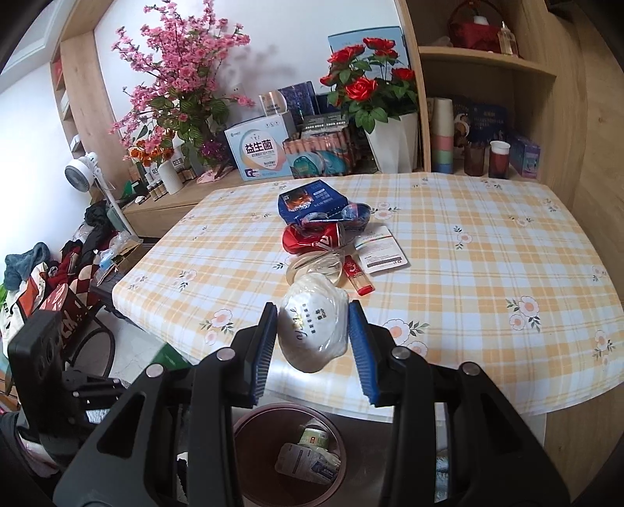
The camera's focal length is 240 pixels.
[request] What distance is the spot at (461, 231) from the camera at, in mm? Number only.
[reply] 389
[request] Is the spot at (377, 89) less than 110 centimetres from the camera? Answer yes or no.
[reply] Yes.
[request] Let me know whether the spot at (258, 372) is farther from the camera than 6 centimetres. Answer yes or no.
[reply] Yes.
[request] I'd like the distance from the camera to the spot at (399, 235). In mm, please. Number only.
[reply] 424
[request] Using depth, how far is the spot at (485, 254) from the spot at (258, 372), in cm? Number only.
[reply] 40.7
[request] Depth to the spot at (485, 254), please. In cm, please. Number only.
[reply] 33.3
